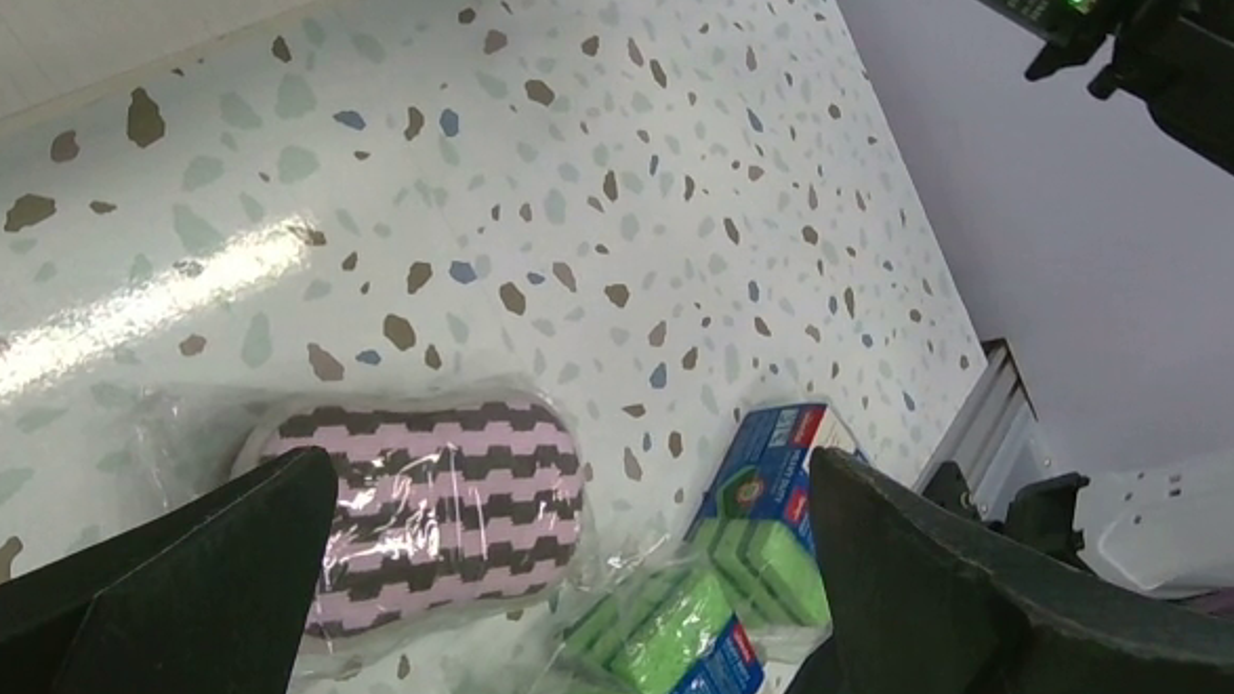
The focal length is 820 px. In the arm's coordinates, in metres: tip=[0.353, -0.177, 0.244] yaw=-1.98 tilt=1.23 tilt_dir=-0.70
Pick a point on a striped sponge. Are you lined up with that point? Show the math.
Striped sponge: at (656, 623)
Going straight down, the gripper lands at: (207, 513)
Error right in the picture ≈ 0.189 m
Error up in the picture ≈ -0.046 m
Picture right, in the arm's axes = (cos(yaw), sin(yaw)) = (cos(-1.98), sin(-1.98)) = (-0.398, -0.917)
Picture up, in the arm's axes = (-sin(yaw), cos(yaw)) = (0.917, -0.398)
Move = error right × picture right + error up × picture up = 0.189 × (-0.398, -0.917) + (-0.046) × (0.917, -0.398) = (-0.117, -0.155) m
Target = tip + move = (0.353, -0.177) + (-0.117, -0.155) = (0.236, -0.332) m
Distance to move = √((-0.117)² + (-0.155)²) = 0.194 m
Lined up (within 0.02 m)? 0.194 ≥ 0.02, so no
